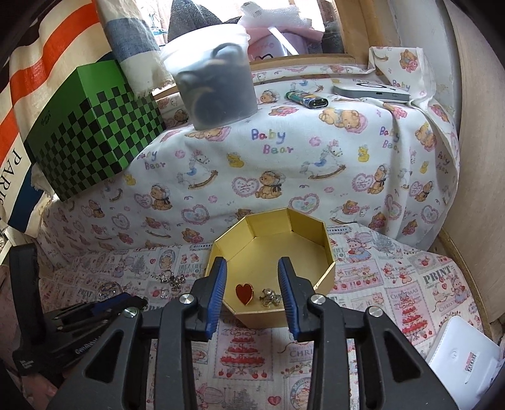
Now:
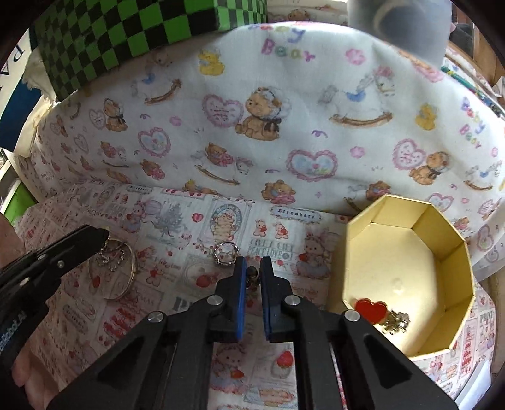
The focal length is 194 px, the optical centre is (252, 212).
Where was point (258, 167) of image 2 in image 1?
[172, 224]
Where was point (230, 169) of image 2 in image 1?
[162, 229]
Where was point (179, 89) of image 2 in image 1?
[122, 193]
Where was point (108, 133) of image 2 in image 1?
[94, 219]
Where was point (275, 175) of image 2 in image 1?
[182, 226]
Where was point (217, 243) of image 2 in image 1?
[162, 272]
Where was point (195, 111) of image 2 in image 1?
[133, 202]
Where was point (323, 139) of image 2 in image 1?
[191, 199]
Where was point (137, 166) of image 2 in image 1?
[116, 237]
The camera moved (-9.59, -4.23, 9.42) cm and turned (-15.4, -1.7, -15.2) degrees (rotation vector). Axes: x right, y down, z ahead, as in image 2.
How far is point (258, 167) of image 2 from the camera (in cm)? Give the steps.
Match in image 1: (172, 224)
Lens distortion: too large to triangulate
Estimated depth ~ 14.5 cm
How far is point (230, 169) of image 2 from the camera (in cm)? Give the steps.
Match in image 1: (162, 229)
Lens distortion: too large to triangulate
Estimated depth ~ 15.4 cm
